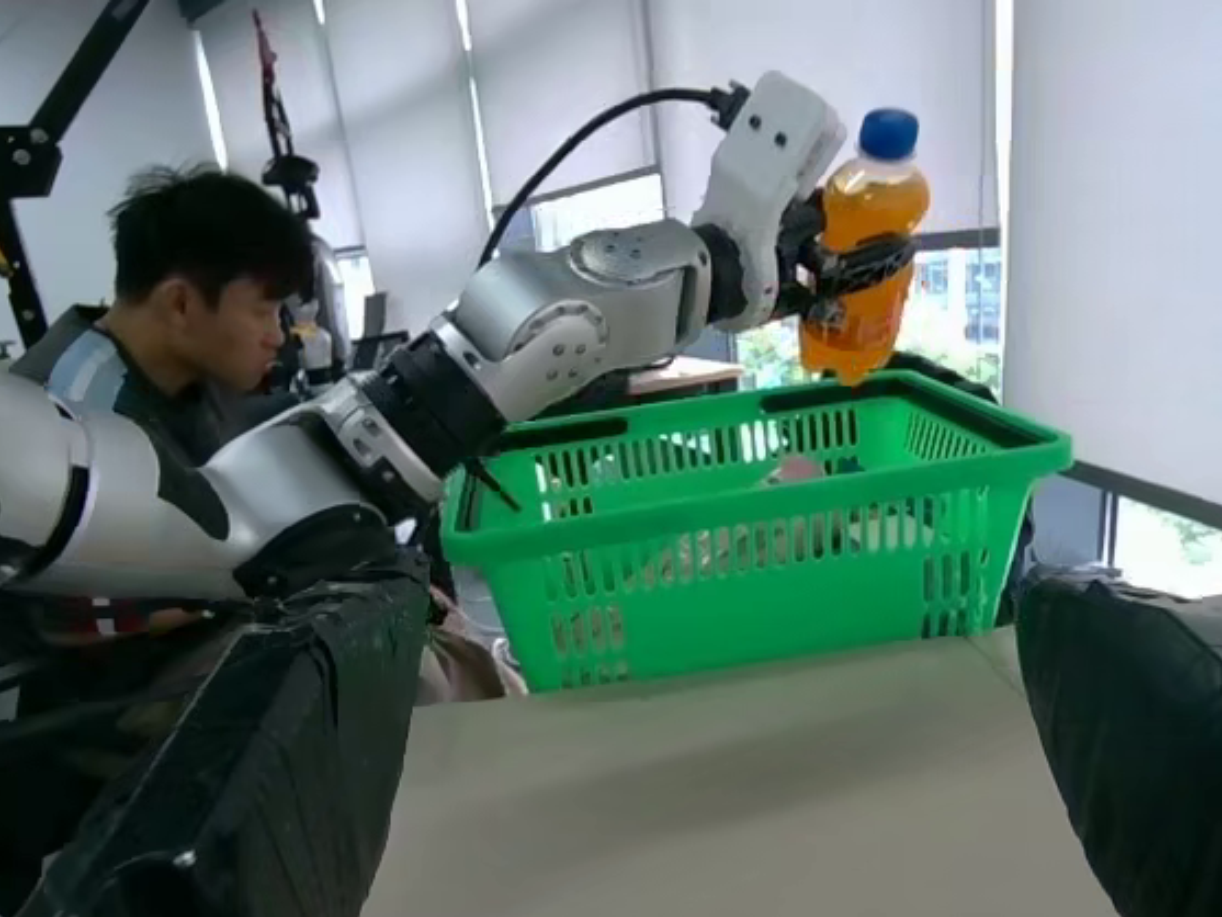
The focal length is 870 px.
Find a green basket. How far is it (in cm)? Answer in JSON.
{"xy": [751, 545], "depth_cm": 52.8}
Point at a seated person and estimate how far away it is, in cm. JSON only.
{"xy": [198, 297], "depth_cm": 92.0}
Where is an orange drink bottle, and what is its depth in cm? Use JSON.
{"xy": [869, 325], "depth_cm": 51.3}
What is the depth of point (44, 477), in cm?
28.8
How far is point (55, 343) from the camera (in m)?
0.907
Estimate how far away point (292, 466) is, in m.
0.368
